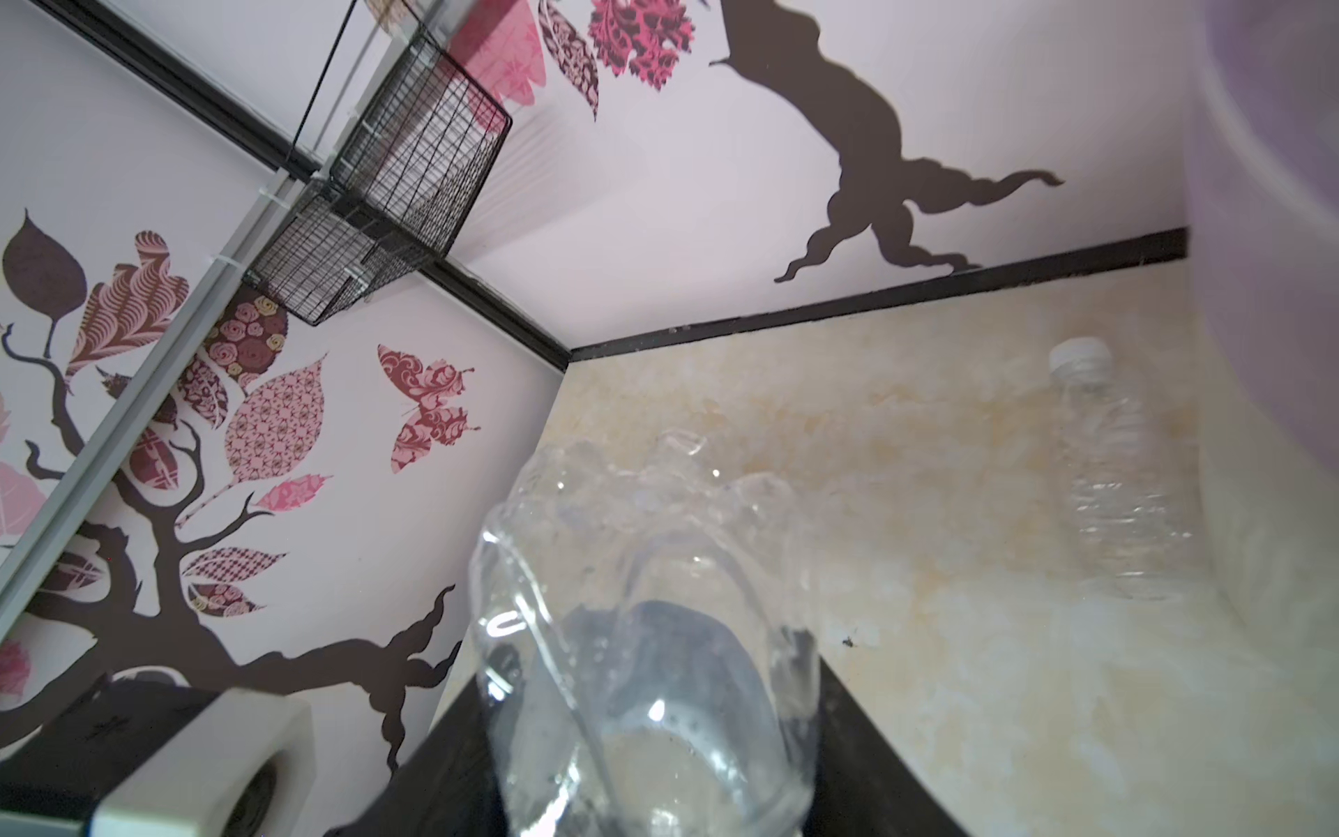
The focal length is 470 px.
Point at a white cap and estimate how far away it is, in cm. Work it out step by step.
Location: (1090, 350)
Edge pixels: (1050, 357), (1108, 348)
Apparent size = √((1108 − 1050)² + (357 − 348)²) = 59 px
Physical size ≈ 4.3 cm
Depth = focal length × physical size / apparent size = 470 × 4.3 / 59 = 34.3 cm
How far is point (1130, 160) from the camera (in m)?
0.337
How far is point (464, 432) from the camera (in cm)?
76.5
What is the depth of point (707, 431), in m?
0.550
